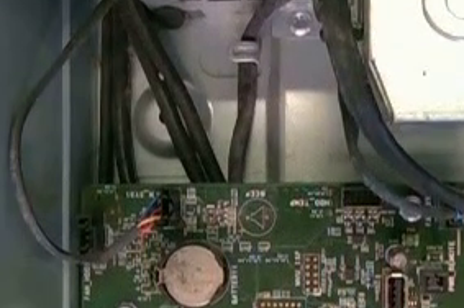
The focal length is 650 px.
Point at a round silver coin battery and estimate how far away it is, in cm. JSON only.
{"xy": [195, 272], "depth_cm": 21.1}
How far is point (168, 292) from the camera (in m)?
0.217
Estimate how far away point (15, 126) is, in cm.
17.9
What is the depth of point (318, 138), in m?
0.228
